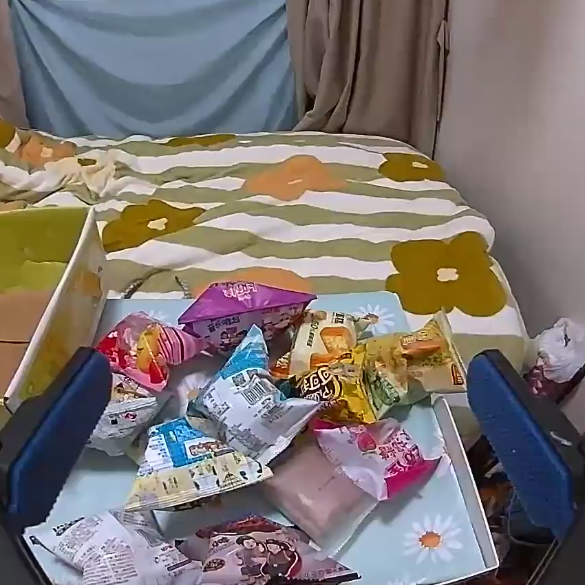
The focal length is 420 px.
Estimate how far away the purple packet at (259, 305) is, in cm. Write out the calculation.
Physical span ≈ 13.5 cm
Endpoints: (184, 327), (306, 293)
Span in pixels = sqrt((306 - 184)^2 + (327 - 293)^2) = 127 px
Depth = focal length * physical span / span in pixels = 420 * 13.5 / 127 = 44.6 cm
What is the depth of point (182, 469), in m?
0.290
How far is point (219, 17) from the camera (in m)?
1.509
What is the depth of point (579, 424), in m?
0.760
